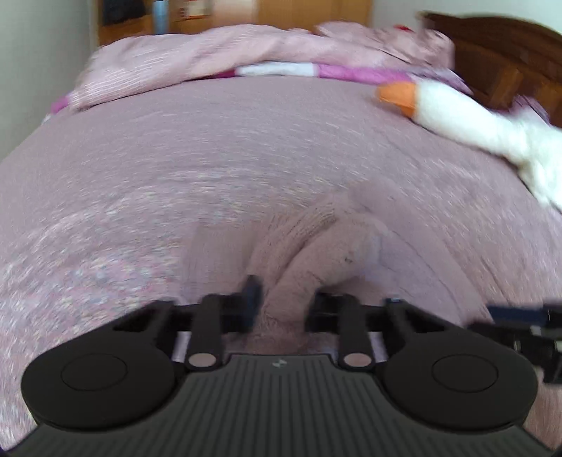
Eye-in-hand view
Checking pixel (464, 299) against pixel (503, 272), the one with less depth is pixel (464, 299).
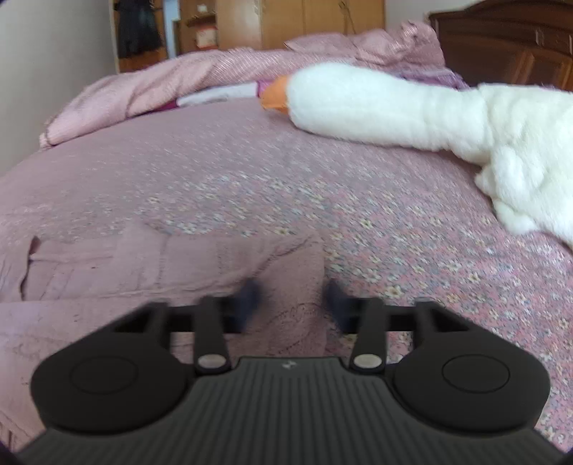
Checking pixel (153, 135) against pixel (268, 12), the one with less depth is pixel (153, 135).
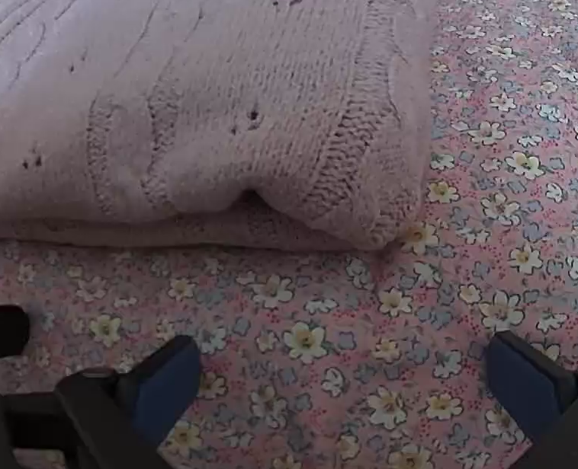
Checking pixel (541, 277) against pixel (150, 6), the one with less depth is pixel (541, 277).
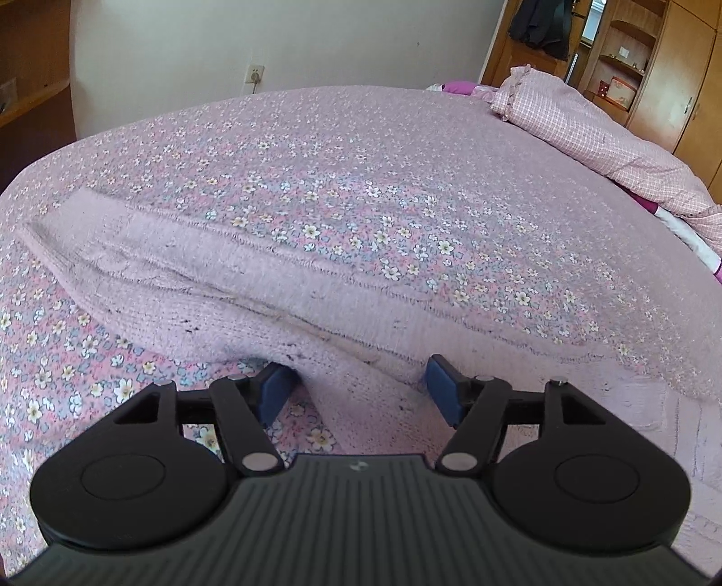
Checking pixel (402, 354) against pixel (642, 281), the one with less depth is pixel (402, 354).
